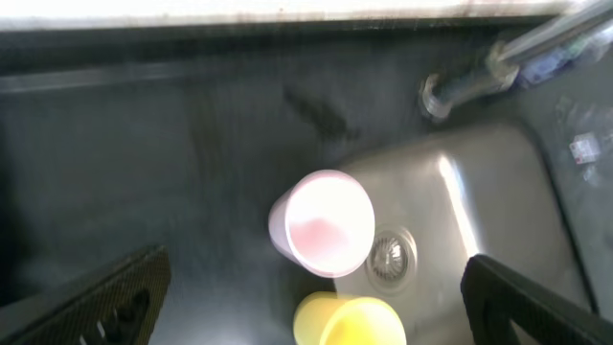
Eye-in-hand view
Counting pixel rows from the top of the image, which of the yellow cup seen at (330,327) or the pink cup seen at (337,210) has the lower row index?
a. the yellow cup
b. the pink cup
b. the pink cup
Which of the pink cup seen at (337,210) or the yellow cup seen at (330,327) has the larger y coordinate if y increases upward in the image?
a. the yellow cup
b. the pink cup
b. the pink cup
